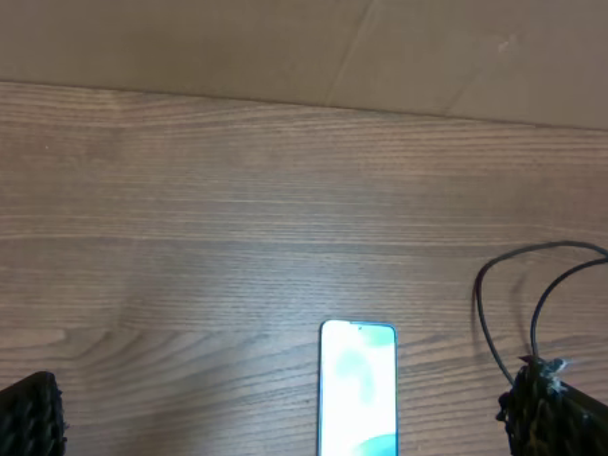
Q: What lateral and vertical jog brings the TCP onto the line toward the phone @ x=357, y=441? Tell me briefly.
A: 7.8 cm right and 27.1 cm down, then it's aligned.
Q: If the end effector travels 41 cm straight along where it's pointed, does it stop short of the phone @ x=357, y=441? (yes/no)
A: No
